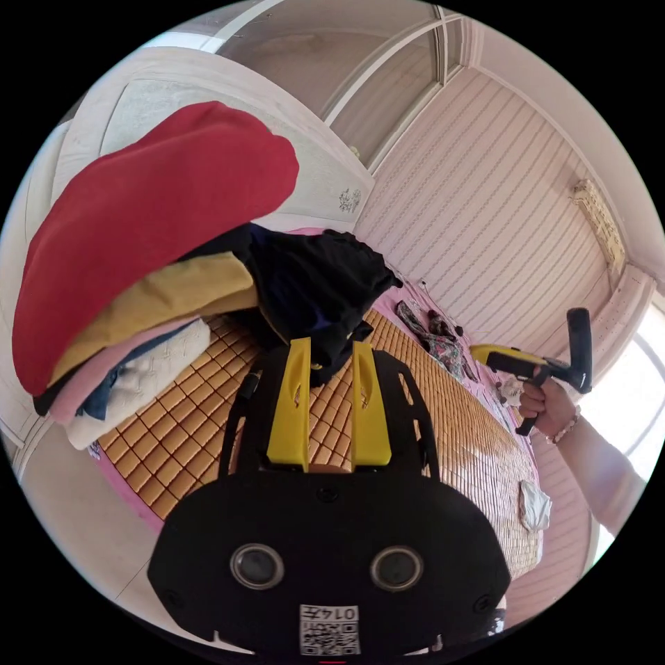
Point (215,286) is at a depth of 17.7 cm.
The camera's distance to point (323,328) comes out to 28.4 cm.
Point (309,268) lies at roughly 27.8 cm from the camera.
Point (419,215) sits 152.2 cm from the camera.
Point (214,293) and point (286,216) differ in depth, and the closer of them is point (214,293).
Point (435,378) lies at roughly 71.3 cm from the camera.
The distance of point (309,268) from point (323,328) is about 9.1 cm.
